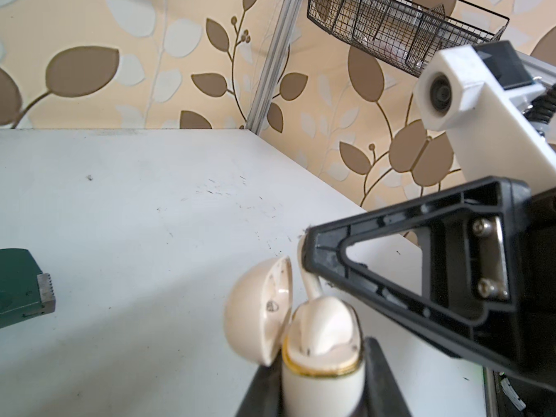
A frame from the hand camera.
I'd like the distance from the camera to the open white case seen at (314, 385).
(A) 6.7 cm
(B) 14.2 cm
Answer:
(A)
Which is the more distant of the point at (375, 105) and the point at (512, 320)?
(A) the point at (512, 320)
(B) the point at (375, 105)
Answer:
(B)
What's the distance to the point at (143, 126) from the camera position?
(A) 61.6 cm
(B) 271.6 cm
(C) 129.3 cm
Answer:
(A)
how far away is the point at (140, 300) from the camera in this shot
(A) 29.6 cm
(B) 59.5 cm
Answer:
(A)
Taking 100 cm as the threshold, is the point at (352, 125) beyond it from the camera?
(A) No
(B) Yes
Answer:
(A)
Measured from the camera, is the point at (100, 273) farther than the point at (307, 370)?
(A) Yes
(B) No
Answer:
(A)
